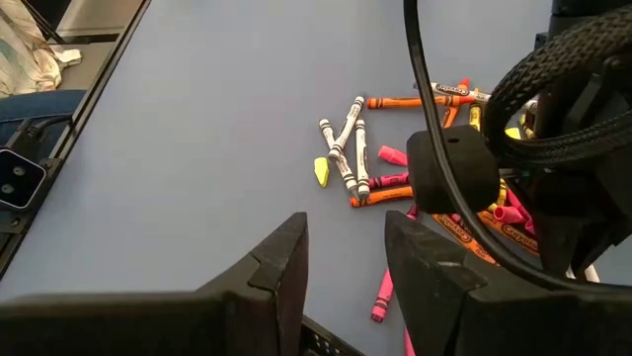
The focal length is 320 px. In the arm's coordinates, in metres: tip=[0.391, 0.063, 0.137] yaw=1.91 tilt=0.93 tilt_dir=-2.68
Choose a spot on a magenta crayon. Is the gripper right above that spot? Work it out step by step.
Magenta crayon: at (393, 179)
Where the gripper would land: (359, 308)
Gap right in the picture ≈ 0.034 m
Gap up in the picture ≈ 0.096 m
Picture right, in the arm's axes = (cos(yaw), sin(yaw)) = (cos(1.91), sin(1.91)) = (-0.333, 0.943)
Picture up, in the arm's axes = (-sin(yaw), cos(yaw)) = (-0.943, -0.333)
Move = gap right * picture right + gap up * picture up = 0.034 * (-0.333, 0.943) + 0.096 * (-0.943, -0.333) = (-0.102, 0.000) m
Goal = tip + move = (0.391, 0.063) + (-0.102, 0.000) = (0.289, 0.063) m
Distance to move = sqrt((-0.102)^2 + 0.000^2) = 0.102 m
Lined up (within 0.02 m)? 0.102 >= 0.02, so no
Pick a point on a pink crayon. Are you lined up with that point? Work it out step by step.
Pink crayon: at (508, 214)
Where the gripper would land: (359, 308)
Gap right in the picture ≈ 0.111 m
Gap up in the picture ≈ 0.058 m
Picture right, in the arm's axes = (cos(yaw), sin(yaw)) = (cos(1.91), sin(1.91)) = (-0.333, 0.943)
Picture up, in the arm's axes = (-sin(yaw), cos(yaw)) = (-0.943, -0.333)
Move = gap right * picture right + gap up * picture up = 0.111 * (-0.333, 0.943) + 0.058 * (-0.943, -0.333) = (-0.092, 0.085) m
Goal = tip + move = (0.391, 0.063) + (-0.092, 0.085) = (0.299, 0.148) m
Distance to move = sqrt((-0.092)^2 + 0.085^2) = 0.125 m
Lined up (within 0.02 m)? 0.125 >= 0.02, so no
